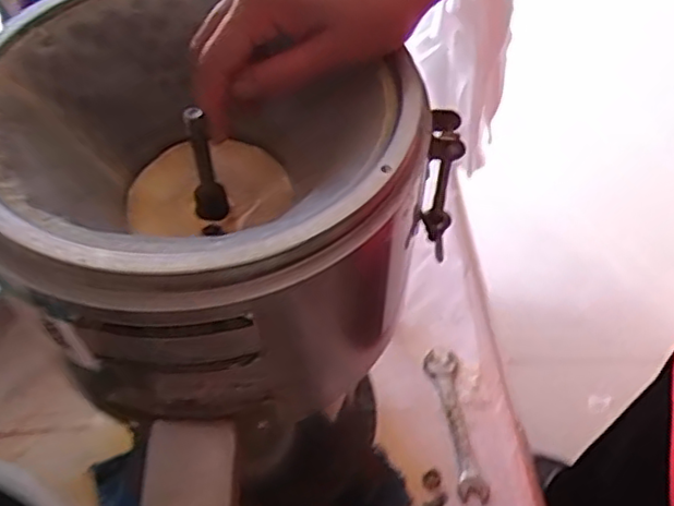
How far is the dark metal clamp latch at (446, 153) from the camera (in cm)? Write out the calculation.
Edges: (461, 118), (435, 257)
Real size: about 8.2 cm
Size in the image = sqrt((461 - 435)^2 + (257 - 118)^2) = 141 px
Focal length: about 680 px
Depth = focal length * real size / size in the image = 680 * 8.2 / 141 = 39.5 cm
